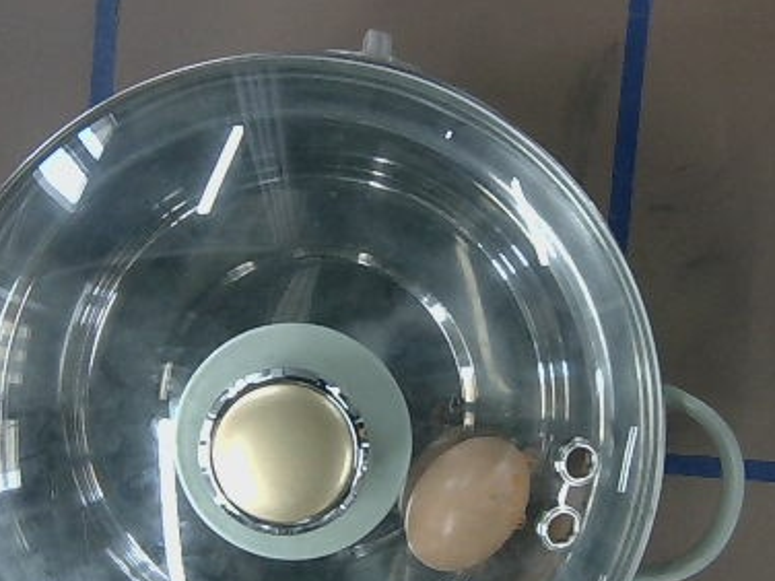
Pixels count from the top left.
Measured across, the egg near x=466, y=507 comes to 1.8 inches.
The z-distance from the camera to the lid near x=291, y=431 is 9.7 inches.
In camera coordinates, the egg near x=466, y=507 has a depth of 14.4 inches.
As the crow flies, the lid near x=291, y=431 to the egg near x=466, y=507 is 5.2 inches.
